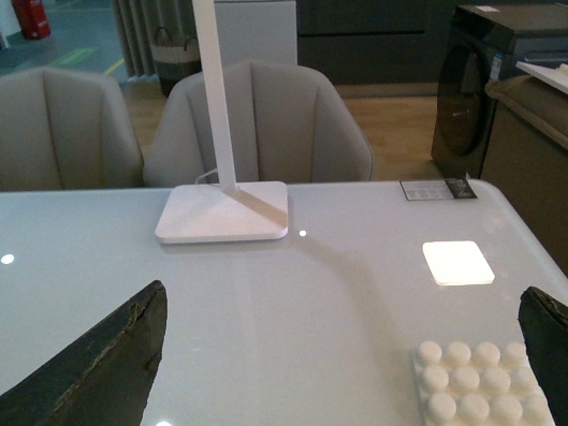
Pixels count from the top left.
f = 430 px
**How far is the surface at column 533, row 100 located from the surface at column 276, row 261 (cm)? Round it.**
130 cm.

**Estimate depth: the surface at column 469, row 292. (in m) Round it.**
0.60 m.

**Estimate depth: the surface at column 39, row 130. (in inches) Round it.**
40 in.

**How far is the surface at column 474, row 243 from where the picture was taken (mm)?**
693 mm.

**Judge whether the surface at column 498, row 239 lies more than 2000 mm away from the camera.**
No.

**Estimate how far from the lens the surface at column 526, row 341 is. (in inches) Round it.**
4 in.

